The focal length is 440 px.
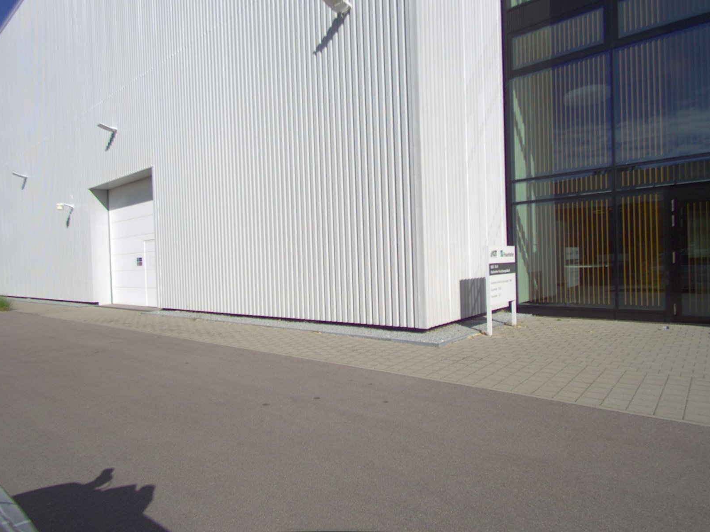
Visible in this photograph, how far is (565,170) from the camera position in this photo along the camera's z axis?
31.7 feet

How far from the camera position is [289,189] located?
31.0 ft

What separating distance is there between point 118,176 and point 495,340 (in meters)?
13.3

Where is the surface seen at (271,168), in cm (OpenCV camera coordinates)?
(-187, -212, 984)

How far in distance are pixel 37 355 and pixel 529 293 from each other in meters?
9.86

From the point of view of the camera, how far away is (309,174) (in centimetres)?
911

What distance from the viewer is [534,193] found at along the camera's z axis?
33.1 ft

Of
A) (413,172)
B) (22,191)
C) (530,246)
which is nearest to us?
(413,172)

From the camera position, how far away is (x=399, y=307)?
781 centimetres

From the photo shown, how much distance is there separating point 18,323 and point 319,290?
9.82 metres

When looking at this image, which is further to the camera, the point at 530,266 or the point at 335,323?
the point at 530,266

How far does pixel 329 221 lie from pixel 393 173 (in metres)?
1.73

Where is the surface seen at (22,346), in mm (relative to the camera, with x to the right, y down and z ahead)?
(-6688, 1573, 8645)

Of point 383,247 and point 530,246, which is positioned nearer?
point 383,247

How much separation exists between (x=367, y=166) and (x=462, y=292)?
2901 millimetres

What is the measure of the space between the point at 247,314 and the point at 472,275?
5.25 metres

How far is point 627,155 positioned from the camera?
29.8 ft

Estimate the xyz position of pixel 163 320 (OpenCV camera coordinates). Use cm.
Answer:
(-501, 139, 1139)

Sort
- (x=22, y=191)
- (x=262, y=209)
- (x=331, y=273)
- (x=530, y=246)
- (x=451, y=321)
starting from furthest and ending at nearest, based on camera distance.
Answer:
(x=22, y=191) > (x=530, y=246) > (x=262, y=209) > (x=331, y=273) > (x=451, y=321)

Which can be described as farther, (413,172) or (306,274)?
(306,274)

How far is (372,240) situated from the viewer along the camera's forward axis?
811 cm

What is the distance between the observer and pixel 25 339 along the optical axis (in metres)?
9.45

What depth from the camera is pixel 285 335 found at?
27.3 feet
